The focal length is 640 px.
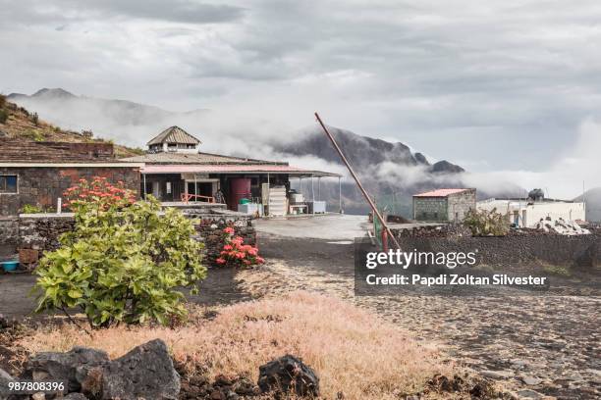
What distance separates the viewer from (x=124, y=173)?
29.6m

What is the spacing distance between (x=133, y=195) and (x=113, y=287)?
2.83 m

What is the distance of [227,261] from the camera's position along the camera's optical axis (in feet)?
59.4

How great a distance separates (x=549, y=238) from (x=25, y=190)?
21741 millimetres

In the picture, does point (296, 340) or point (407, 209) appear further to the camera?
point (407, 209)

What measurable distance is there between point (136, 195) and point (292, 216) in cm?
1039

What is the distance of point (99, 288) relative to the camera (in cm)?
975

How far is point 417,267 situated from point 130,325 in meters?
12.4

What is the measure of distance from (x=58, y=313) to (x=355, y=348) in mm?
6408

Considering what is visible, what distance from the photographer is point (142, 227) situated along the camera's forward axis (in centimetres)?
1085

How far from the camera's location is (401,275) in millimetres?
17703

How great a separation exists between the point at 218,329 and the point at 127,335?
4.39ft

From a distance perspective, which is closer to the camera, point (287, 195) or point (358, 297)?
point (358, 297)

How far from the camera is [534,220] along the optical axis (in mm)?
42719

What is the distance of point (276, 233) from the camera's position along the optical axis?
26688 millimetres

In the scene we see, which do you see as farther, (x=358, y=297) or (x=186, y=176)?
(x=186, y=176)

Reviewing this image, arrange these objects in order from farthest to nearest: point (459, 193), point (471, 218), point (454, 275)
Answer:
point (459, 193) > point (471, 218) > point (454, 275)

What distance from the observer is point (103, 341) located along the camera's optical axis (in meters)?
8.55

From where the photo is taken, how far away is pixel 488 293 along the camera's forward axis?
1457cm

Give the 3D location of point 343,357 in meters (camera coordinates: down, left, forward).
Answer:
(1.94, -0.52, 7.84)

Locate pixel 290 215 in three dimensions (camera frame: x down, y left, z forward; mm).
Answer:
(918, 622, 38469)

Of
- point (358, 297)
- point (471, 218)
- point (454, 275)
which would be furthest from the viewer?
point (471, 218)

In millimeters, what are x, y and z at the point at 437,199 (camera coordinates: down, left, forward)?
(-28, -7868, 36625)
